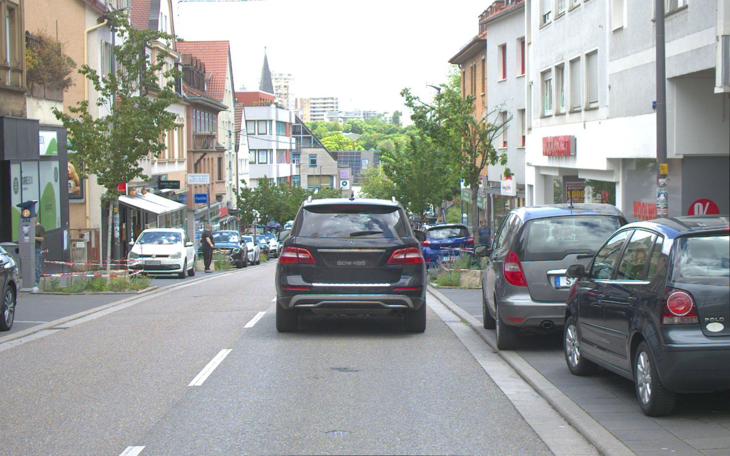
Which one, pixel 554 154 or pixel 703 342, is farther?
pixel 554 154

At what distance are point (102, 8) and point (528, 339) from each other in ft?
118

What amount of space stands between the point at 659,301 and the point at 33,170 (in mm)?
27576

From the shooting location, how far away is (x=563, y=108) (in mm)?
41913

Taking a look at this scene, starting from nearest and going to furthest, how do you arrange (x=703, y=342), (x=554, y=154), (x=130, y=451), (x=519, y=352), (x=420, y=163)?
(x=130, y=451) → (x=703, y=342) → (x=519, y=352) → (x=554, y=154) → (x=420, y=163)

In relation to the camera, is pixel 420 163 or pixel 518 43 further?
pixel 518 43

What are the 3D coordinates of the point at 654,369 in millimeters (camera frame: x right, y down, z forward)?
(2135, 1065, 9545)

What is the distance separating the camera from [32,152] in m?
31.3

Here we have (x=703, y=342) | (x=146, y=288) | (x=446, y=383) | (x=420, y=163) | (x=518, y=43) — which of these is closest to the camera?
(x=703, y=342)

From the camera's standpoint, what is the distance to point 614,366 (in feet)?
35.1

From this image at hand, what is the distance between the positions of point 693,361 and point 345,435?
8.13 ft

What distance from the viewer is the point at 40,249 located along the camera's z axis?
89.6ft

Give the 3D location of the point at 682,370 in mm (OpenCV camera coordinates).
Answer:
(2251, 1030, 9173)

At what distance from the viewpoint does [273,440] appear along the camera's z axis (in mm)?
8854

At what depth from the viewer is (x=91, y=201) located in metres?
47.3

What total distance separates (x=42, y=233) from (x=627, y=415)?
19.5 meters

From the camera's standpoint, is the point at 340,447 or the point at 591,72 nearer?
the point at 340,447

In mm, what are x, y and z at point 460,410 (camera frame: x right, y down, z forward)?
(778, 1486, 10386)

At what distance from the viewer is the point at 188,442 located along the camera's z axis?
8793 mm

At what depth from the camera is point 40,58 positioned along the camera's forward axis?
1385 inches

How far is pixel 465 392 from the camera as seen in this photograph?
37.2 ft

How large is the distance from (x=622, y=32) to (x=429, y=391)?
70.1ft

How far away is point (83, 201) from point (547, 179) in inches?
660
